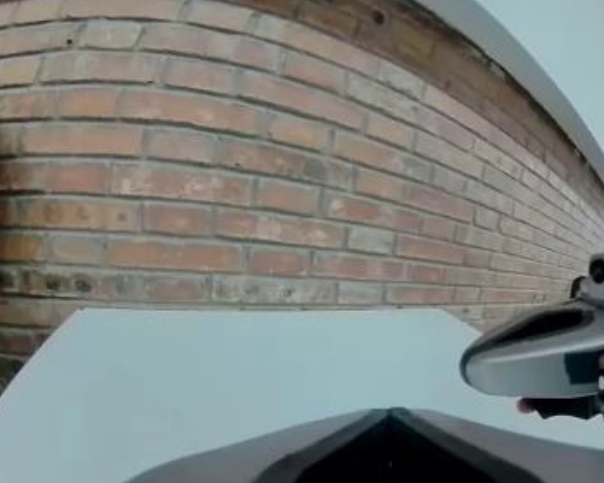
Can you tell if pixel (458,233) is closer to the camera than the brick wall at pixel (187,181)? nope
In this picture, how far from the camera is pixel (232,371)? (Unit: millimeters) 321
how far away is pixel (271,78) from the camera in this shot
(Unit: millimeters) 449
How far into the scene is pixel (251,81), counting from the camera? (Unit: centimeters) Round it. 44
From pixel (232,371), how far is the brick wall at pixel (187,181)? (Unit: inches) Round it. 12
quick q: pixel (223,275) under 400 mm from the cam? nope
